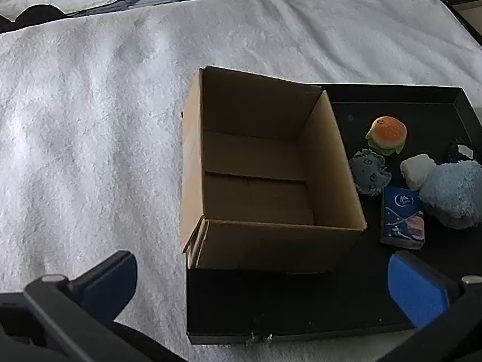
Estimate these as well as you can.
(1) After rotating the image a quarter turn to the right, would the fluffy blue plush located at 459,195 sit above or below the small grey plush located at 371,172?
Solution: below
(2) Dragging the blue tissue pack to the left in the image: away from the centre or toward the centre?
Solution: toward the centre
